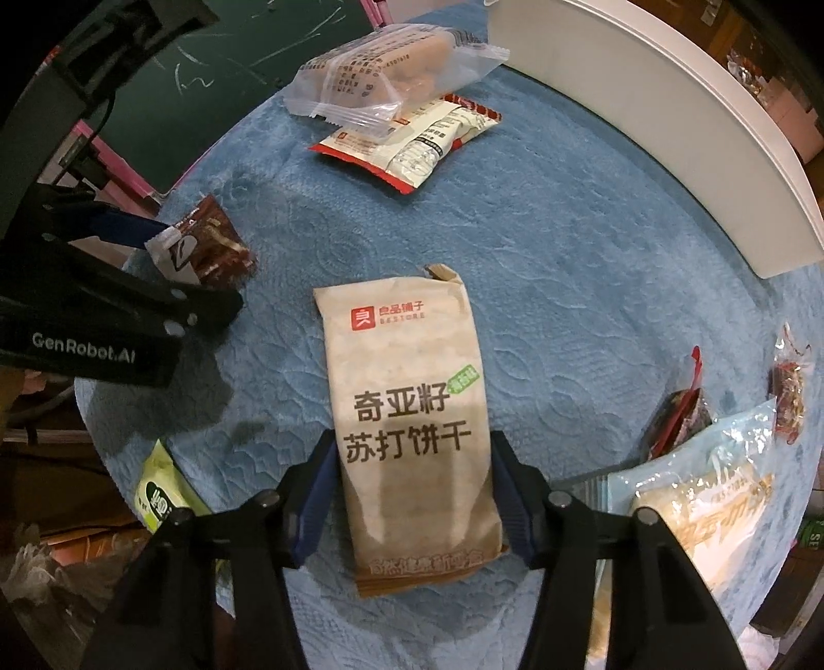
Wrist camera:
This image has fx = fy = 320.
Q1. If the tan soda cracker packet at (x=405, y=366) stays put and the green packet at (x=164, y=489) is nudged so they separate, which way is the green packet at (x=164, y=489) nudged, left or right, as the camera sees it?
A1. left

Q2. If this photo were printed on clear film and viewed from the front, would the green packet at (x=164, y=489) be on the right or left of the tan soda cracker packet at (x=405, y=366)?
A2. left

